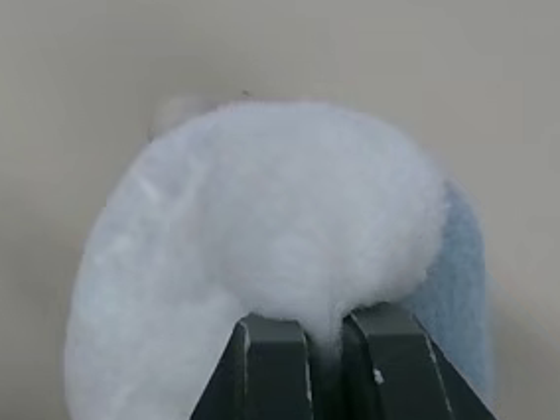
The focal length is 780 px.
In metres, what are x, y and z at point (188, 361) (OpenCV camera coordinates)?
(-0.012, 0.020, 0.101)

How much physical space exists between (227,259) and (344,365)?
0.070ft

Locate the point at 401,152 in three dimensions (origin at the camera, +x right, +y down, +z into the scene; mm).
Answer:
(15, -7, 99)

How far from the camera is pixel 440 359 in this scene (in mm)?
77

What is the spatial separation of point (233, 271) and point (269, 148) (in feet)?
0.05

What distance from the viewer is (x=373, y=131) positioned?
100mm

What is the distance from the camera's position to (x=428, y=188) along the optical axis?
0.10m

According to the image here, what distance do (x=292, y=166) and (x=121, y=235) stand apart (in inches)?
1.14

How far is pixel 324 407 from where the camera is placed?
0.08 m

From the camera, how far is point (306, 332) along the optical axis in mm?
86

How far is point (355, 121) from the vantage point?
0.10 meters

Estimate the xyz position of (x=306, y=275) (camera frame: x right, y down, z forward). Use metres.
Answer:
(0.003, 0.007, 0.088)

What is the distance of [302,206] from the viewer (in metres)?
0.09

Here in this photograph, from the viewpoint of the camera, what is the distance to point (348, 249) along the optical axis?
0.09 metres

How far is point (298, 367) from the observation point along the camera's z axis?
0.07 m
